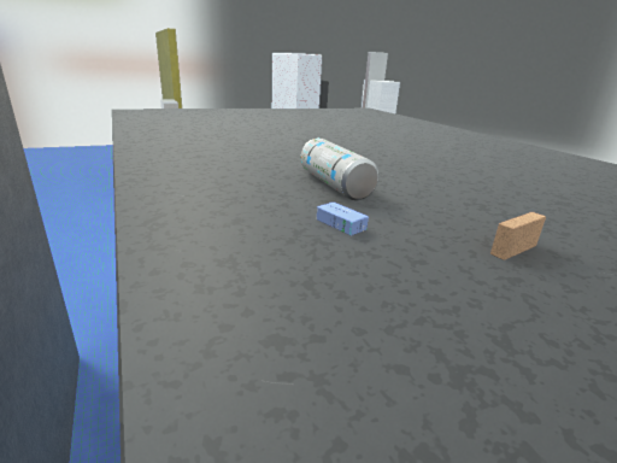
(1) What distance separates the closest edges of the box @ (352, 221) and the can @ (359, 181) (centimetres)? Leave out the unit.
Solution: 4.4
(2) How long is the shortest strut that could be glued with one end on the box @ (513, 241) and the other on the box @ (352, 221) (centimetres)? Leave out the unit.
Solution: 11.8
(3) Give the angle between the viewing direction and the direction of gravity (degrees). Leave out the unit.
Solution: 65
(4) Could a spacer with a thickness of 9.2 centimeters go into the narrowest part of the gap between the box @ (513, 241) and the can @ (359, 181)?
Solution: Yes.
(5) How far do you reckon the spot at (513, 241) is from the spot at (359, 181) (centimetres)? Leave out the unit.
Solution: 18.3
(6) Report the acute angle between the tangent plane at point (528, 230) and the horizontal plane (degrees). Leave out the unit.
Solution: 89
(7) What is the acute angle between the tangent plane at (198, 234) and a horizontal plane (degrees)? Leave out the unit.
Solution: 0
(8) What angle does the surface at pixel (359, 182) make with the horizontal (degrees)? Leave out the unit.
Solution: 90
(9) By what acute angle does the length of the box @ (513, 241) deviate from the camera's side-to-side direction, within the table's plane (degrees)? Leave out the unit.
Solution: 35
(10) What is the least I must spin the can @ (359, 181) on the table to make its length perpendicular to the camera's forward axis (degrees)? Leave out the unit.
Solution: 66
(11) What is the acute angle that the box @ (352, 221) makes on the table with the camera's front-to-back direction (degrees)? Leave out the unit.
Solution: 43
